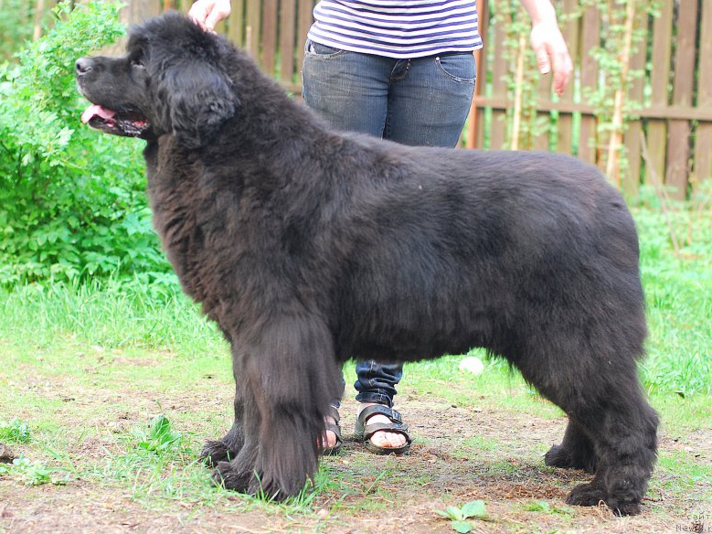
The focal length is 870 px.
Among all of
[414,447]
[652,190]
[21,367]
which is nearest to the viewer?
[414,447]

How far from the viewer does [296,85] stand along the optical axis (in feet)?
36.3

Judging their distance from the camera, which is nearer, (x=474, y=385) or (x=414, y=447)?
(x=414, y=447)

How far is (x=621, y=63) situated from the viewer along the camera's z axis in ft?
30.0

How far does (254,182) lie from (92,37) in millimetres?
3312

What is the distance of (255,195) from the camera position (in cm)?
317

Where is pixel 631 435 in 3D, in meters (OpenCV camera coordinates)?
(1.03, 0.63, 3.28)

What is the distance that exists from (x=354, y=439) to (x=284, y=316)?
53.2 inches

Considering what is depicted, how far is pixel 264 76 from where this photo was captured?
335 centimetres

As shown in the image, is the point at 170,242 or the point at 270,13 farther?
the point at 270,13

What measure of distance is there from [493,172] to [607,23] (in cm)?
708

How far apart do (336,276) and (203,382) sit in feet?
6.80

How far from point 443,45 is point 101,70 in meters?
1.53

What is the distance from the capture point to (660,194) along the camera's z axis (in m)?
8.44

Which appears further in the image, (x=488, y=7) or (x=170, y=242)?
(x=488, y=7)

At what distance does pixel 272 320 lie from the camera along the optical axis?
311 centimetres

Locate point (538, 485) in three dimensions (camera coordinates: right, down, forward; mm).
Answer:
(757, 907, 3618)

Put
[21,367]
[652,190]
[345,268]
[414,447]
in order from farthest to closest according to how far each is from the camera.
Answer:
[652,190] > [21,367] > [414,447] > [345,268]

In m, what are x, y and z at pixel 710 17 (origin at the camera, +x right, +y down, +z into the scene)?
(3.88, -2.72, 9.56)

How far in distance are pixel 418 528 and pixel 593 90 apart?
7755 millimetres

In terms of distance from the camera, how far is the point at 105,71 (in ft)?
10.6

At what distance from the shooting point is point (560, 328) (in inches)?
127

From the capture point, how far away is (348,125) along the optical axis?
3.99m
